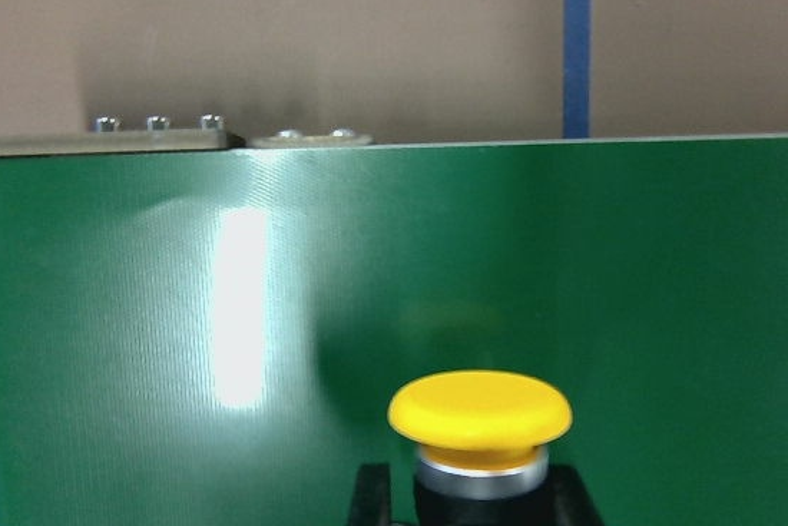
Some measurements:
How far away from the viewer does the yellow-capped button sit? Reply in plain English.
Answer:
The z-distance from the camera to the yellow-capped button is 5.6 inches.
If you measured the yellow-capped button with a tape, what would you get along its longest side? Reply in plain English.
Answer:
The span of the yellow-capped button along its longest direction is 1.6 inches.
